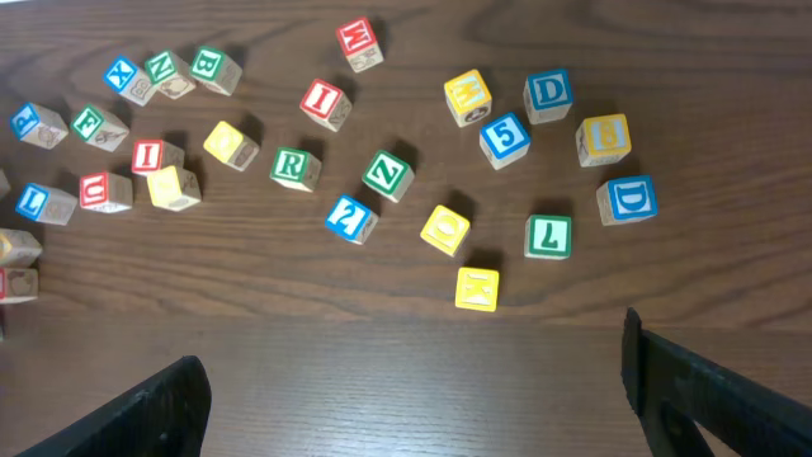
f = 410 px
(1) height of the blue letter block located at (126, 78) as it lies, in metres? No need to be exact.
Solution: 0.03
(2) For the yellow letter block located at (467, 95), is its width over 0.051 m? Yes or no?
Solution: no
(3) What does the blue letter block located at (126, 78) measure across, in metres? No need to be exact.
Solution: 0.03
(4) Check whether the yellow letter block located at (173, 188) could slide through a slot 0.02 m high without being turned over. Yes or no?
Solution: no
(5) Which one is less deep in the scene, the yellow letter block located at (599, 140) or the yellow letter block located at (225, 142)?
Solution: yellow letter block located at (599, 140)
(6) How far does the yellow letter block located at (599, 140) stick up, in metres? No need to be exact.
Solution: 0.03
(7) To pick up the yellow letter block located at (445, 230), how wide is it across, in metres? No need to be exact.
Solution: 0.03
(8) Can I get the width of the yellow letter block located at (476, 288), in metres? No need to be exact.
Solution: 0.03
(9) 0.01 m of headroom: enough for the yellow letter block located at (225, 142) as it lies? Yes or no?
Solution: no
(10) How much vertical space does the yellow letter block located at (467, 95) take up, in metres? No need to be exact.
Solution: 0.03
